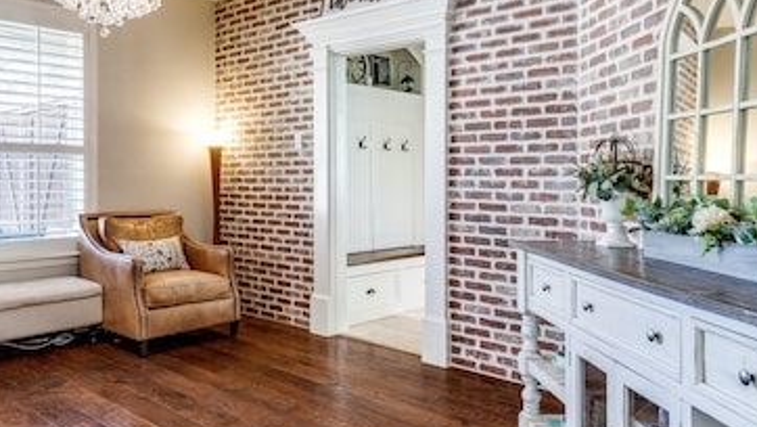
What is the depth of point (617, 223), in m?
2.496
